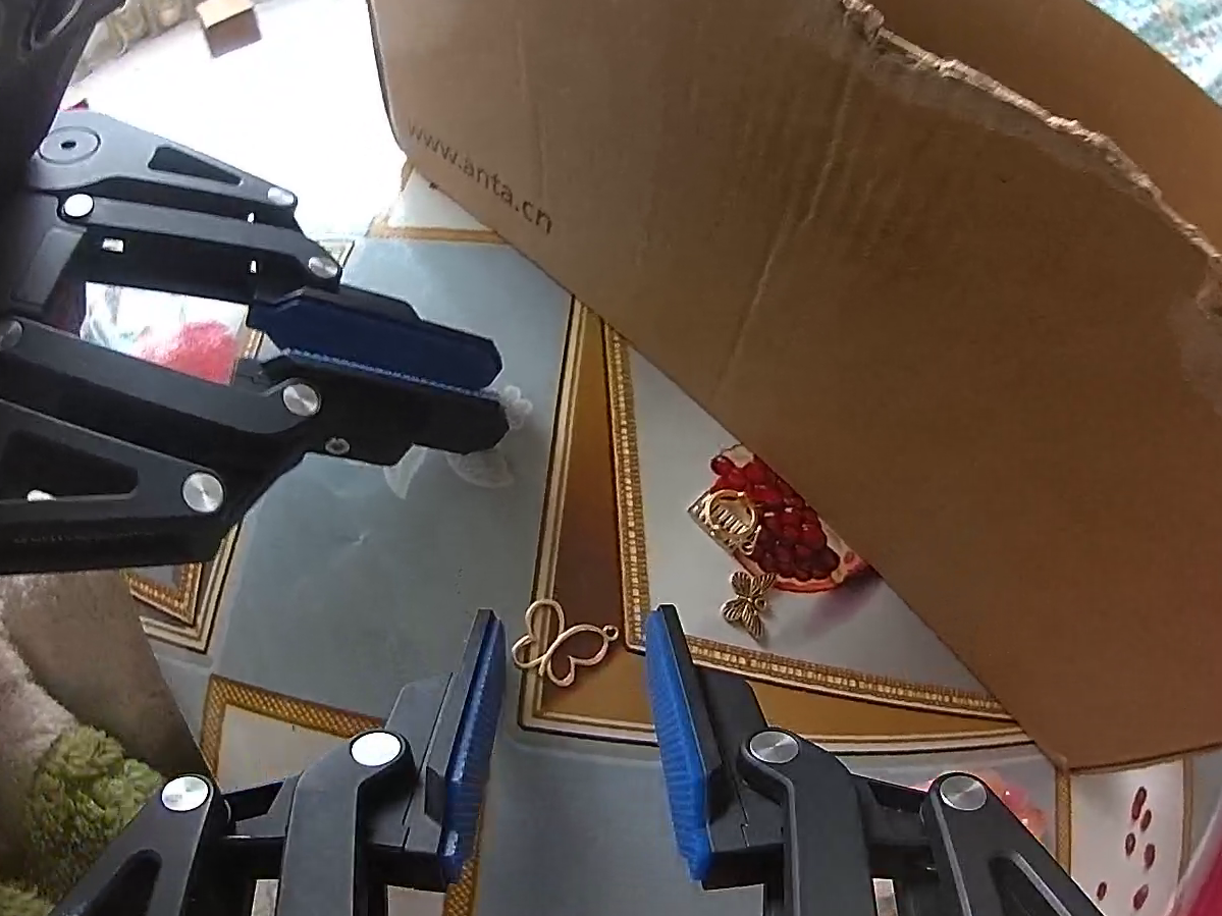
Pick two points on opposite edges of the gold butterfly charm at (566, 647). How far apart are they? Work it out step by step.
Real span ≈ 1.7 cm
Edge pixels: (526, 629), (599, 662)
Span in the image = √((599 - 526)² + (662 - 629)²) = 80 px
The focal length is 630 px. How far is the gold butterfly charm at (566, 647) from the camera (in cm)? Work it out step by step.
Distance = focal length × real span / span in the image = 630 × 1.7 / 80 = 13.4 cm
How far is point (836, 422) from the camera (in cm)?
12.3
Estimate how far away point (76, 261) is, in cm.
9.8
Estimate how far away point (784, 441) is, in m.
0.141
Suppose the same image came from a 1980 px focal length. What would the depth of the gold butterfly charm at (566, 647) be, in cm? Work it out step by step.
Distance = focal length × real span / span in the image = 1980 × 1.7 / 80 = 42.1 cm
